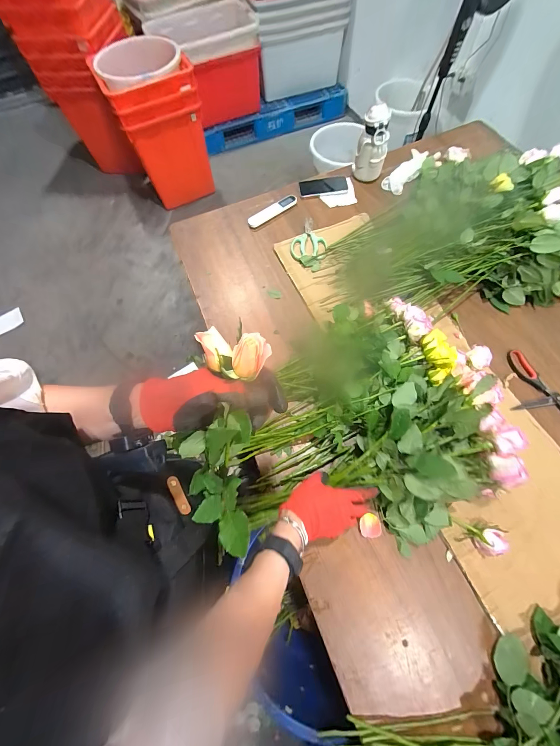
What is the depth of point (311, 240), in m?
0.792
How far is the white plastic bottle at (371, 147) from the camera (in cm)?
87.9
